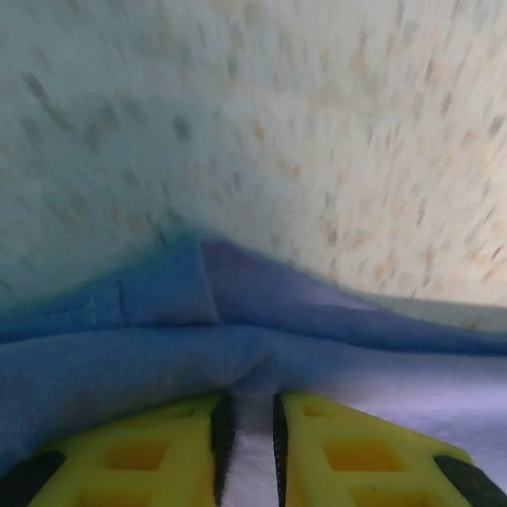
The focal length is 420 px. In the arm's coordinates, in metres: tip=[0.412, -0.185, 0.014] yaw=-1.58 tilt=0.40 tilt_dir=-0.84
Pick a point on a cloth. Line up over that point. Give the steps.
Cloth: at (215, 317)
Going straight down, the gripper lands at: (246, 410)
Offset right in the image ≈ -0.008 m
Offset up in the image ≈ 0.023 m
Image right, in the arm's axes = (cos(yaw), sin(yaw)) = (cos(-1.58), sin(-1.58)) = (-0.009, -1.000)
Image up, in the arm's axes = (-sin(yaw), cos(yaw)) = (1.000, -0.009)
Move = offset right × image right + offset up × image up = -0.008 × (-0.009, -1.000) + 0.023 × (1.000, -0.009) = (0.023, 0.008) m
Target = tip + move = (0.412, -0.185) + (0.023, 0.008) = (0.435, -0.177) m
Distance to move = √(0.023² + 0.008²) = 0.024 m
Lined up before moving (within 0.02 m)? 0.024 ≥ 0.02, so no
